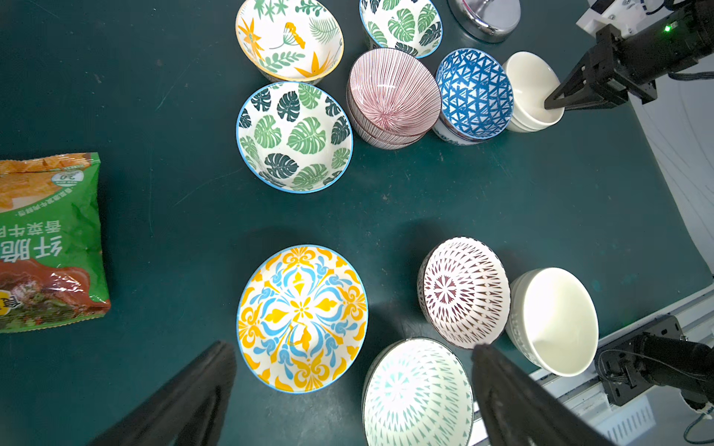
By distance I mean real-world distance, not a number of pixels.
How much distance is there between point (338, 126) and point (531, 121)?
285 mm

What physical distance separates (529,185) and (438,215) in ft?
0.594

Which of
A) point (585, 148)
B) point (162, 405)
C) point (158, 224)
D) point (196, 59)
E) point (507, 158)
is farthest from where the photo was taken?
point (585, 148)

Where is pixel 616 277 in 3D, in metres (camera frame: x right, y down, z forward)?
(0.435, 0.095, 0.413)

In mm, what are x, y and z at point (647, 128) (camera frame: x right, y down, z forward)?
(621, -173, 525)

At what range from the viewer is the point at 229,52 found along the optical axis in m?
0.320

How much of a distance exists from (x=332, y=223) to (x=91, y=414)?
0.271 metres

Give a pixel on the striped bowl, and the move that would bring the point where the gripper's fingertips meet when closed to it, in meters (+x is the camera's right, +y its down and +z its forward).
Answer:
(393, 91), offset (0.052, -0.204, 0.236)

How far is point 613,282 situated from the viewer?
1.341 ft

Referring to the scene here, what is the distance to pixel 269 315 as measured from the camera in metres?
0.257

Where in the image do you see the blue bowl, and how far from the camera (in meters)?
[473, 90], 0.364 meters

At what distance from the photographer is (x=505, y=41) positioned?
463mm

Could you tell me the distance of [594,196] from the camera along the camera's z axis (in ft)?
1.443

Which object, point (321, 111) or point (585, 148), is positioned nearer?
point (321, 111)

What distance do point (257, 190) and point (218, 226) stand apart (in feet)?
0.181

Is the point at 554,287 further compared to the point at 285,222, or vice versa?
the point at 554,287

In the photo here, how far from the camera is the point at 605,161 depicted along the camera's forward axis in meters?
0.468

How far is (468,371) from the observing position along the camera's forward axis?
1.035 feet

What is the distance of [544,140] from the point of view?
0.436 meters
